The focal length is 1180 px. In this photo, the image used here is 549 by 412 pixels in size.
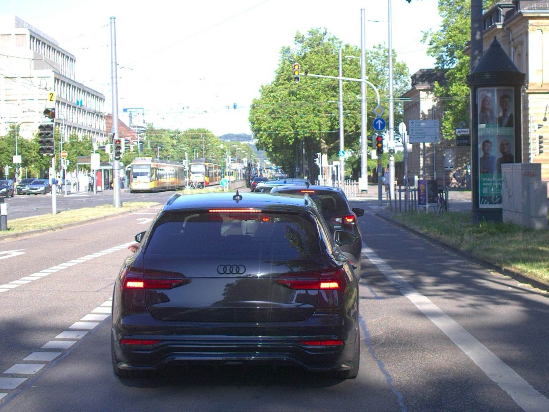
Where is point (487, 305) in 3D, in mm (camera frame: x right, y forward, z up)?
(2684, 14813, -1239)

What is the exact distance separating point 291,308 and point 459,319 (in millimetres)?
5508

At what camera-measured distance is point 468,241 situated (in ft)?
86.0

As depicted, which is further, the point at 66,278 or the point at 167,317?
the point at 66,278

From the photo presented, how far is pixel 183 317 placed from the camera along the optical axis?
322 inches

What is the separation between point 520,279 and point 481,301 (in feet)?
12.0

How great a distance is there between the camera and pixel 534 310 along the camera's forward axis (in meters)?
14.2

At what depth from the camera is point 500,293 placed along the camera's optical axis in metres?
16.4

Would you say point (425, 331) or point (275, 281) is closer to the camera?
point (275, 281)

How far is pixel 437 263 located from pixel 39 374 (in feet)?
44.7

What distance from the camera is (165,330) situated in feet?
26.7

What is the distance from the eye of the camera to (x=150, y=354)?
816 cm

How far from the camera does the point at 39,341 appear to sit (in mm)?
11221

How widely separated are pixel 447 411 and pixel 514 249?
1537 cm

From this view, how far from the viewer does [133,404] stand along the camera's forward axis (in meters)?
8.16

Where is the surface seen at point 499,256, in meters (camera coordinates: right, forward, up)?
(4.14, 21.59, -0.92)

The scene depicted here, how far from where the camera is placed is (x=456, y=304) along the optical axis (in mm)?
14779

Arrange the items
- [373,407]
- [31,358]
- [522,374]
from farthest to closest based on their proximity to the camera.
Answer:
[31,358], [522,374], [373,407]

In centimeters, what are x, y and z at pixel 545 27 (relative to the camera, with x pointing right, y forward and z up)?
(1537, 6645, 1004)

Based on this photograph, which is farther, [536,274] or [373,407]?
[536,274]

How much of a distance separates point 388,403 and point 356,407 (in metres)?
0.29

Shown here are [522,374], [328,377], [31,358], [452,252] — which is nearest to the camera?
[328,377]

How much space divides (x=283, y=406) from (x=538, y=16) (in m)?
61.2
